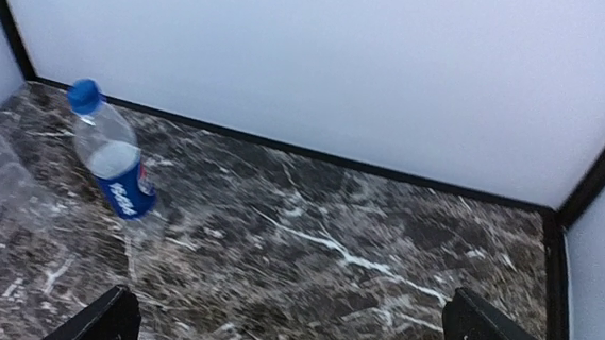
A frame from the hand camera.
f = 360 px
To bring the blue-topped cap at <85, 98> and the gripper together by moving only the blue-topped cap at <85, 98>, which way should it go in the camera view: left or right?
right
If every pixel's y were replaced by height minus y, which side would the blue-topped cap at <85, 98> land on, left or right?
left
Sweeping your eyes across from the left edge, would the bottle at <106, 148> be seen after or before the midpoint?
before
